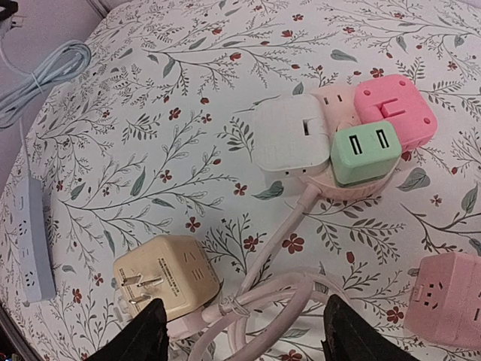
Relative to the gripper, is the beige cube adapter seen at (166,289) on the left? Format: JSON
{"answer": true}

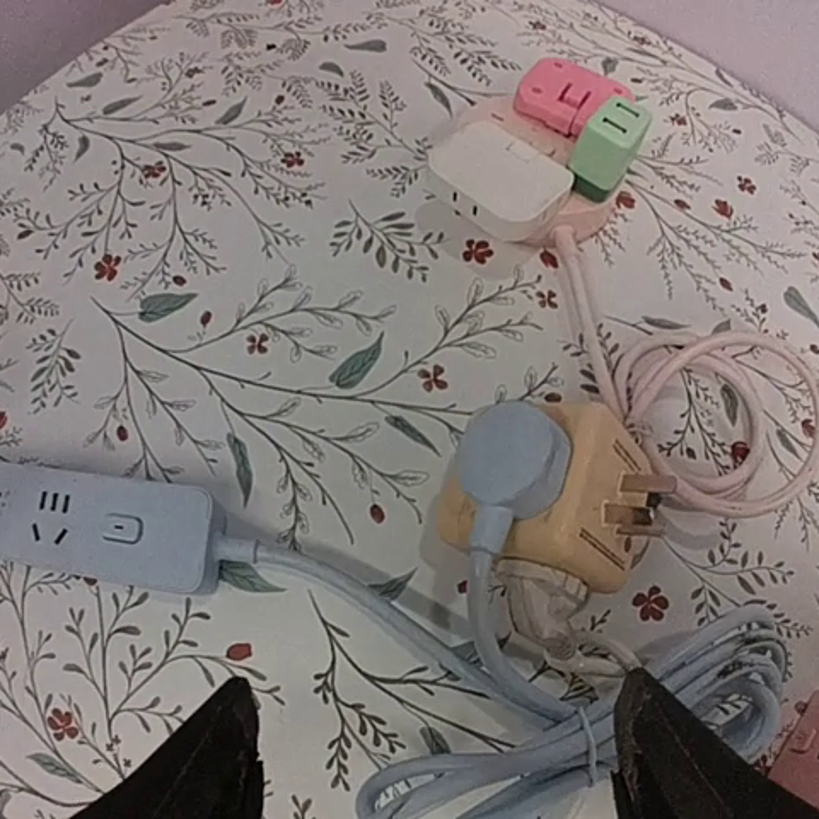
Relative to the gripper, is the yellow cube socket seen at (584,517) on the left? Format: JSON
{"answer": false}

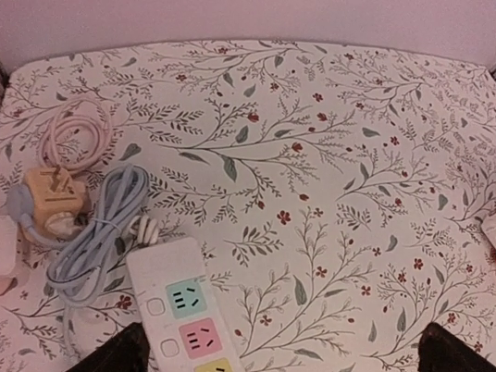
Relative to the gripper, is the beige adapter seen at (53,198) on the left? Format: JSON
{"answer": true}

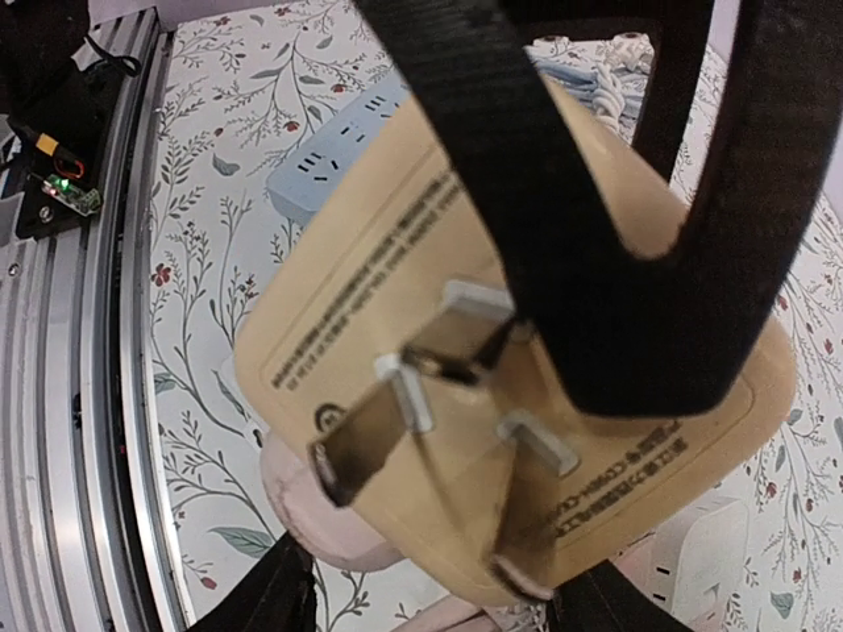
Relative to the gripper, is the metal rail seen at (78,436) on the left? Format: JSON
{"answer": true}

